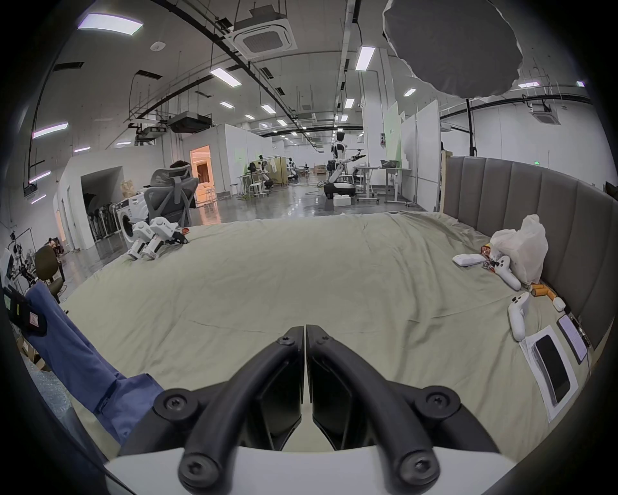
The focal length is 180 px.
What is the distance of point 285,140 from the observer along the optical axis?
6.335 metres

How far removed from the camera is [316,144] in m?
6.229

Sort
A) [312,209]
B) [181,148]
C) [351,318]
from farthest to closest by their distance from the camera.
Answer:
[181,148] → [312,209] → [351,318]

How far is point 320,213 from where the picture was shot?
10.272 ft

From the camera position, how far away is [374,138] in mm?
4776

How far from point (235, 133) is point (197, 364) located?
25.050 ft

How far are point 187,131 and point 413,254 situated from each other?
8.203 m

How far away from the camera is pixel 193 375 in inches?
8.23

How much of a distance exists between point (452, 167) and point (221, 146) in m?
7.138

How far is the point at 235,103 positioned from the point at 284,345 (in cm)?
827.5

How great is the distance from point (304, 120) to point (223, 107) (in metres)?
3.406

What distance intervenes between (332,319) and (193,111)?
825.5cm

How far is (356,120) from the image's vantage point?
587.5cm

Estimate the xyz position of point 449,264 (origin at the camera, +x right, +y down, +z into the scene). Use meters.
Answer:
(0.411, 0.048, 0.435)

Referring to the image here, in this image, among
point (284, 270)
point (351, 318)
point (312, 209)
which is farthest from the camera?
point (312, 209)

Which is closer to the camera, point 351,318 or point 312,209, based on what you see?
point 351,318

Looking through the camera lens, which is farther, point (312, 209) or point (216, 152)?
point (216, 152)

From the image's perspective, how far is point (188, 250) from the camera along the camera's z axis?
704 millimetres

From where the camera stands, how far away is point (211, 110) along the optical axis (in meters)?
5.183

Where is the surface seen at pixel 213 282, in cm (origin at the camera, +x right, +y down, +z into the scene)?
(-26.8, 9.7, 46.1)

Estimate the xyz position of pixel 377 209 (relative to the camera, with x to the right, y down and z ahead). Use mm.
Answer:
(1208, -682, 3078)

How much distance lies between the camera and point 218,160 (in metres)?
5.789

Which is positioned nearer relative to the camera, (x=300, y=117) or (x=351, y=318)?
(x=351, y=318)
